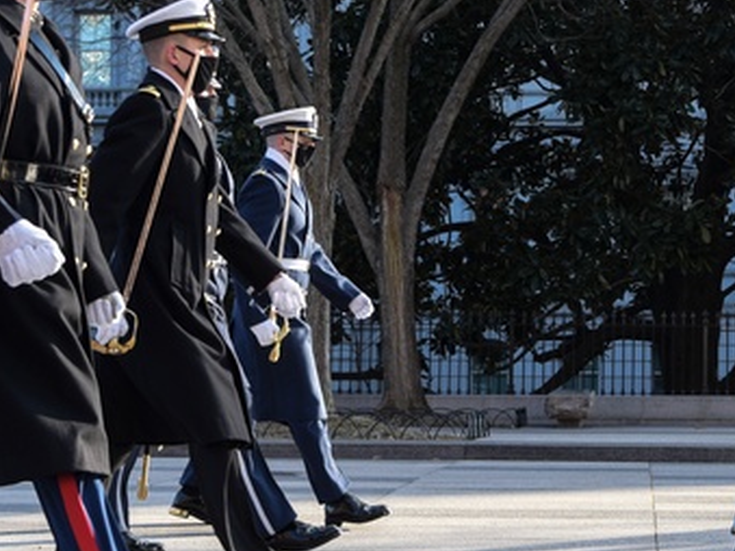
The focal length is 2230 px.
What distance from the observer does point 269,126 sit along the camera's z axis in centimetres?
1132

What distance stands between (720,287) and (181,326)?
21.9 metres

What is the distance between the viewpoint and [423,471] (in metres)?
17.7

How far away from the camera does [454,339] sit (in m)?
26.9

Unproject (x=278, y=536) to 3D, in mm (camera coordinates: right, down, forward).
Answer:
(-360, 1066, 9221)

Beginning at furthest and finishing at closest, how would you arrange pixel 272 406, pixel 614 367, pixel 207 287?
pixel 614 367
pixel 272 406
pixel 207 287

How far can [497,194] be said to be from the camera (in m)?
27.1

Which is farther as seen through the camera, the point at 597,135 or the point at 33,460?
the point at 597,135

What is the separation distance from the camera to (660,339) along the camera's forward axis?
27.1m

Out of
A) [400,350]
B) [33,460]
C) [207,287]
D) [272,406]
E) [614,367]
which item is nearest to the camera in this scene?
[33,460]

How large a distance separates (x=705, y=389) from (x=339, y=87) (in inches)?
227

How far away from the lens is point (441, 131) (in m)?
23.7

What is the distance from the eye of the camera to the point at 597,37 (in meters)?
26.1

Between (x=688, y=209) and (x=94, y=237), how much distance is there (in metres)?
19.8

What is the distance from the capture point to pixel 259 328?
10.7 meters

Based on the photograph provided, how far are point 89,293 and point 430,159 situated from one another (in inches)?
670

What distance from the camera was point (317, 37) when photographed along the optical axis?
71.7ft

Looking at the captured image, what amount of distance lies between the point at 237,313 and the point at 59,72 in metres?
4.14

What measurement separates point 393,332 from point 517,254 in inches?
133

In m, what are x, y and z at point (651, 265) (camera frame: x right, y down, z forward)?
(3.33, -0.11, 26.07)

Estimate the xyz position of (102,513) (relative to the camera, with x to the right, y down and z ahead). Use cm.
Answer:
(-75, 67, 645)

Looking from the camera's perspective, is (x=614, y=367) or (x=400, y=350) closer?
(x=400, y=350)
